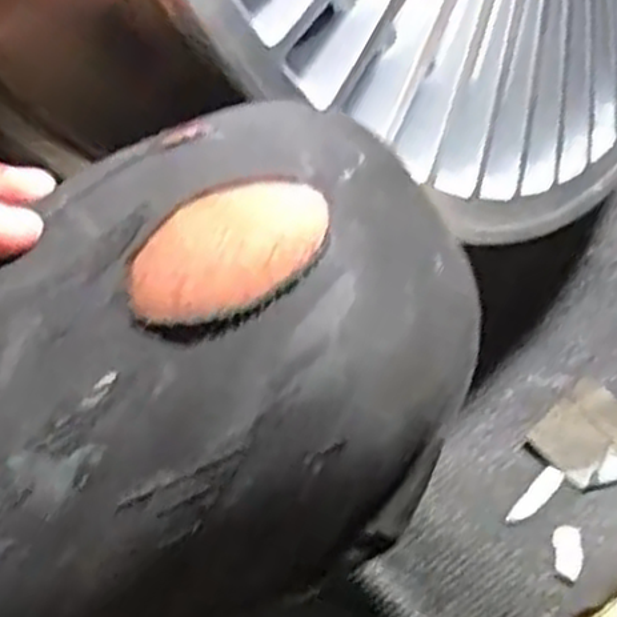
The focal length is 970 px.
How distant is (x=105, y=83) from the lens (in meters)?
0.413

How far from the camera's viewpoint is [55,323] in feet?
0.803

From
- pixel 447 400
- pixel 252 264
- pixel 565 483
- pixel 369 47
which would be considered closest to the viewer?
pixel 252 264

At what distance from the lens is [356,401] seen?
24.9cm

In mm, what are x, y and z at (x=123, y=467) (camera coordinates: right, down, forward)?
(-46, 40, 242)

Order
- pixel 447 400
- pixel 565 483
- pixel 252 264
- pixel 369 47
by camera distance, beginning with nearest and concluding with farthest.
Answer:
pixel 252 264, pixel 447 400, pixel 369 47, pixel 565 483

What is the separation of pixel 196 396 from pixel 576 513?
0.378 meters

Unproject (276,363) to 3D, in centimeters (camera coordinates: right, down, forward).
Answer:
(-0.8, 1.3, 23.7)

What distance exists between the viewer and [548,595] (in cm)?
54.2

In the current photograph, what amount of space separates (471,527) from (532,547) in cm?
3.6

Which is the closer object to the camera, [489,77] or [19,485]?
[19,485]

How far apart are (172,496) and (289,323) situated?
55mm

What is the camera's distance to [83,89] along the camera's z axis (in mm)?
421

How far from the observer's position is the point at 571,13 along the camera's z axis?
1.410 ft

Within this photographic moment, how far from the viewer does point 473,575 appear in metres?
0.558

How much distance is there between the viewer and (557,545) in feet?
1.804

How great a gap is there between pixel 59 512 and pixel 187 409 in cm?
4.3

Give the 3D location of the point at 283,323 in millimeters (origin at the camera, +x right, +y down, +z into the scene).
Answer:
(-6, 4, 236)

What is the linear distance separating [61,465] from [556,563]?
1.253 ft

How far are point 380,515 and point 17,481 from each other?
0.109 meters

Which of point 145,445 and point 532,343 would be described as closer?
point 145,445

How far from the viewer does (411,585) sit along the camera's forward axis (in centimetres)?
57.1

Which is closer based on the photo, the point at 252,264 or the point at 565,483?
the point at 252,264
